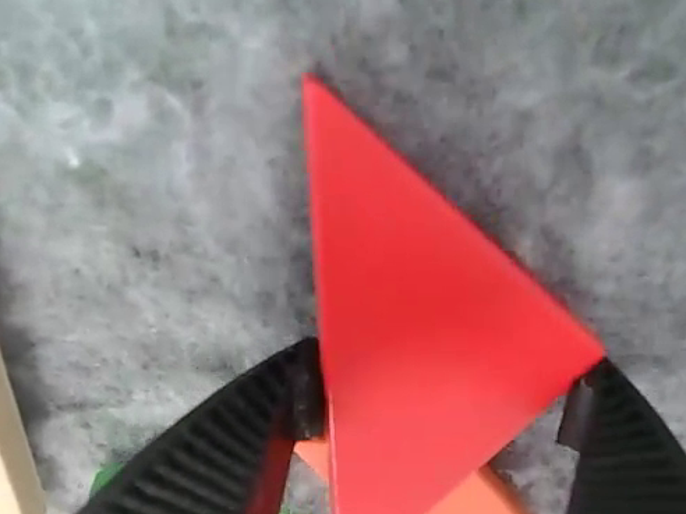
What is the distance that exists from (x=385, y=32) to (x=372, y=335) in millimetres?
46

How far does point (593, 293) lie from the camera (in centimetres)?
10.3

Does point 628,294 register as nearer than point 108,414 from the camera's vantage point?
Yes

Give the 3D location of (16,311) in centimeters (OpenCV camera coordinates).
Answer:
(-5.7, 1.0, 11.4)

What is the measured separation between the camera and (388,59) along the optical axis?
0.274 feet

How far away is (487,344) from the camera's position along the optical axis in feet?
0.335

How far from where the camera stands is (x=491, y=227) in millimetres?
97

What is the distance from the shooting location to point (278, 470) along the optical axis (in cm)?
9.8

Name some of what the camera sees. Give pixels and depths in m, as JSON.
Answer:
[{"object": "red triangle", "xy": [427, 332], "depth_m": 0.101}]

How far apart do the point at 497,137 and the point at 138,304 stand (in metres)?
0.067

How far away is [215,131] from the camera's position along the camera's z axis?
9.1 centimetres

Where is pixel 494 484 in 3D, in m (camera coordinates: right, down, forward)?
(0.030, 0.045, 0.124)

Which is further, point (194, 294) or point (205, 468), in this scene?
point (194, 294)

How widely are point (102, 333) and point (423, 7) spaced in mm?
79

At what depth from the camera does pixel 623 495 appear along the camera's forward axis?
0.083 metres

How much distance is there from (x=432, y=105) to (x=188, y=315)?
0.056 metres

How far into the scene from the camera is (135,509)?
0.081 m

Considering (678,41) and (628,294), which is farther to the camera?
(628,294)
